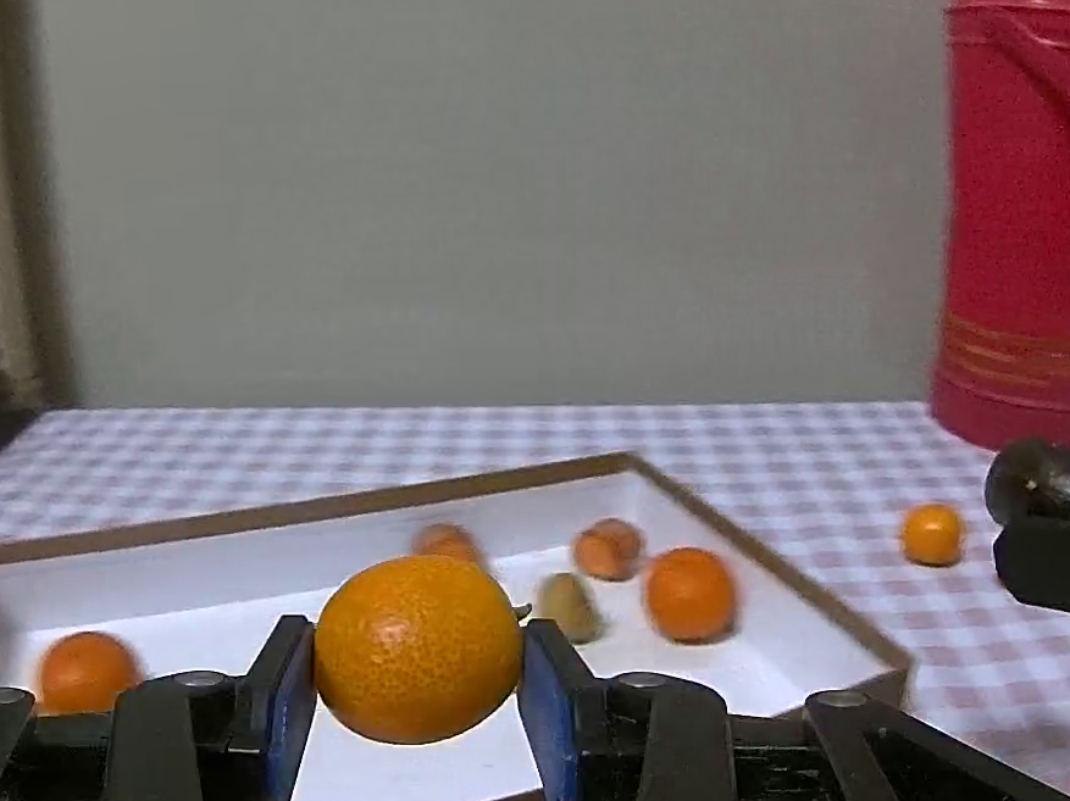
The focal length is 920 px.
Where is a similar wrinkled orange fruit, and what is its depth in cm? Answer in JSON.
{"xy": [416, 647], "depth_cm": 13.7}
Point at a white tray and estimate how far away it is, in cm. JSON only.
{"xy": [192, 593], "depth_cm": 40.4}
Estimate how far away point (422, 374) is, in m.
0.714
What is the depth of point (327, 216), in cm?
68.7
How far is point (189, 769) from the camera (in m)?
0.083
